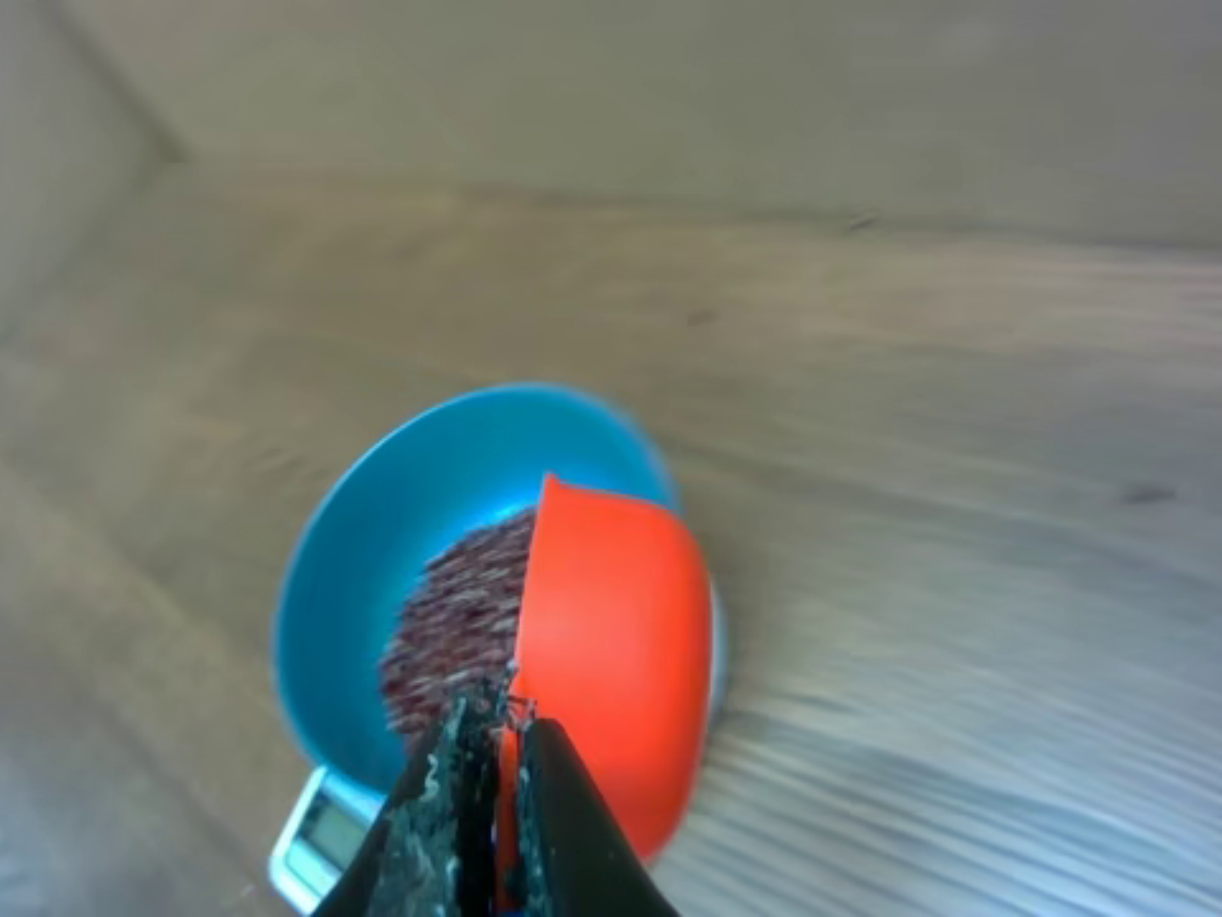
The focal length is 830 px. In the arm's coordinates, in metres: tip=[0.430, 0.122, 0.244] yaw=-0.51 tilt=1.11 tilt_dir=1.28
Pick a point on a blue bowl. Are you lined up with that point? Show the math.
Blue bowl: at (454, 469)
Spot straight below the gripper: below the picture
Offset right in the picture ≈ -0.112 m
Offset up in the picture ≈ 0.190 m
Picture right, in the arm's axes = (cos(yaw), sin(yaw)) = (cos(-0.51), sin(-0.51)) = (0.873, -0.488)
Picture up, in the arm's axes = (-sin(yaw), cos(yaw)) = (0.488, 0.873)
Move = offset right × picture right + offset up × picture up = -0.112 × (0.873, -0.488) + 0.190 × (0.488, 0.873) = (-0.005, 0.221) m
Target = tip + move = (0.430, 0.122) + (-0.005, 0.221) = (0.425, 0.343) m
Distance to move = √((-0.005)² + 0.221²) = 0.221 m
Lined up (within 0.02 m)? 0.221 ≥ 0.02, so no
